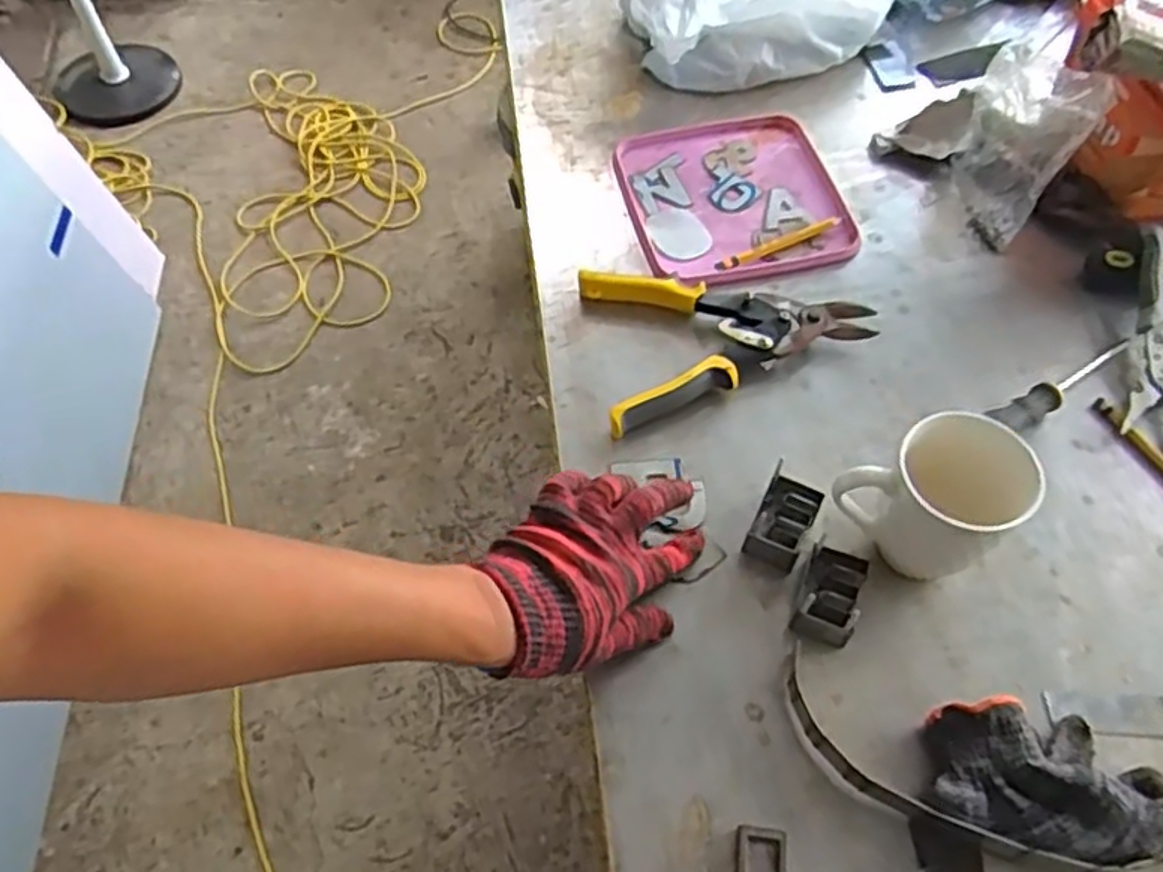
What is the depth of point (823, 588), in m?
0.559
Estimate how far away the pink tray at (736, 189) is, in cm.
80.1
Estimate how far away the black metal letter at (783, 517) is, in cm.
60.4
